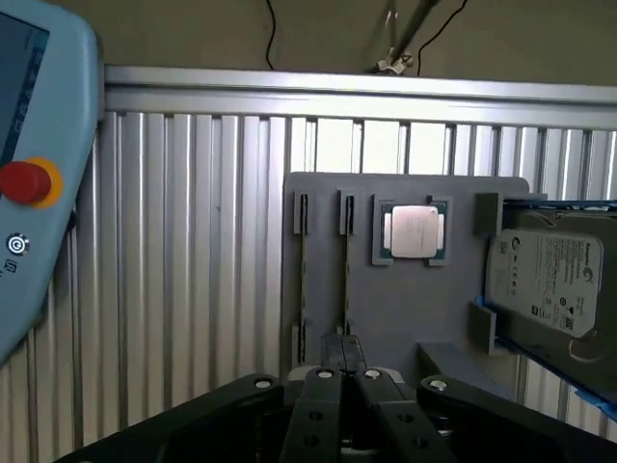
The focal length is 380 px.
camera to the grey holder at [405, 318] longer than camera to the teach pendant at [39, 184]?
Yes

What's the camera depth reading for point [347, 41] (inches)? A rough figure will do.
44 inches

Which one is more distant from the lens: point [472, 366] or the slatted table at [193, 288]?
The slatted table at [193, 288]

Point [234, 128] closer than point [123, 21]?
Yes

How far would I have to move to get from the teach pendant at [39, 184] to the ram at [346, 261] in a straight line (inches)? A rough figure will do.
9 inches

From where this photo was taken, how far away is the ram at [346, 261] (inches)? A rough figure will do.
12 inches

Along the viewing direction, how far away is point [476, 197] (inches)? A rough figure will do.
12 inches

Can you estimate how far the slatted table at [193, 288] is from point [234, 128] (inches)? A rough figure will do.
6 inches

